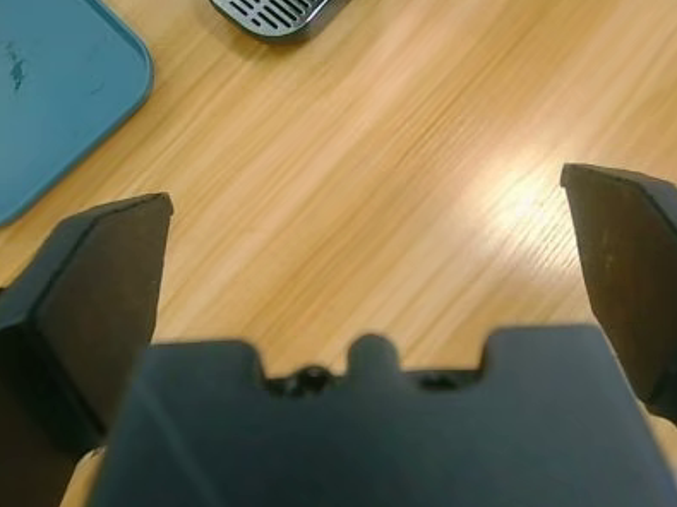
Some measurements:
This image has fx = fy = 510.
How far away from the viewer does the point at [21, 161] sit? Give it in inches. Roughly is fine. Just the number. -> 14
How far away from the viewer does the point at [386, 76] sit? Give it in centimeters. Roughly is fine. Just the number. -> 34
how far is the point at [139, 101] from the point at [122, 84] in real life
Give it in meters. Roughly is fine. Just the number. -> 0.02
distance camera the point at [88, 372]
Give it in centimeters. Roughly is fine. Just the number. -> 9
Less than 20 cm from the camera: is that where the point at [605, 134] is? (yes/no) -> no
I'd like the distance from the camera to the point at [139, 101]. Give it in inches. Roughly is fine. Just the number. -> 14
